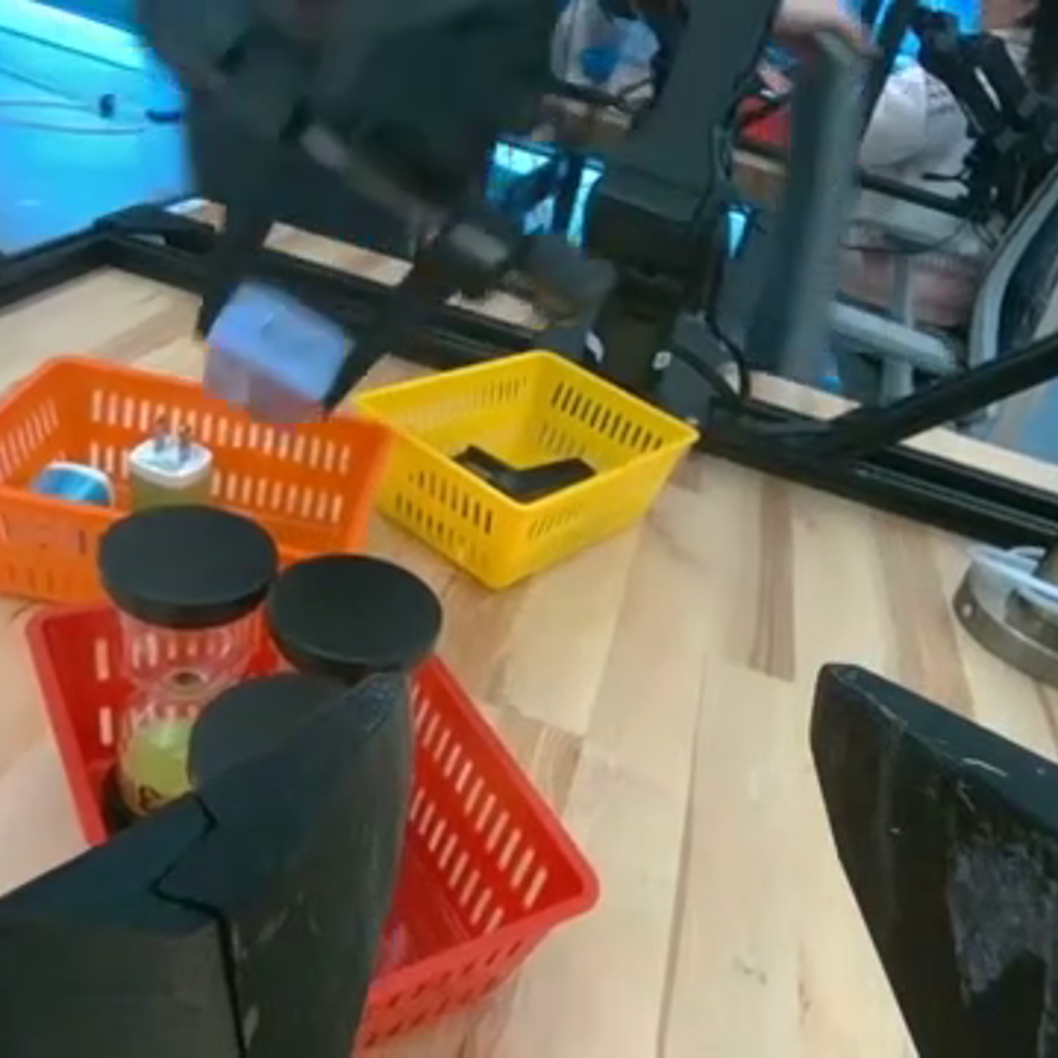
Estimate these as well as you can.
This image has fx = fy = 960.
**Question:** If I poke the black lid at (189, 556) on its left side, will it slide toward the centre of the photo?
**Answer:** yes

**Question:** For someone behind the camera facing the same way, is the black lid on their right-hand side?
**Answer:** no

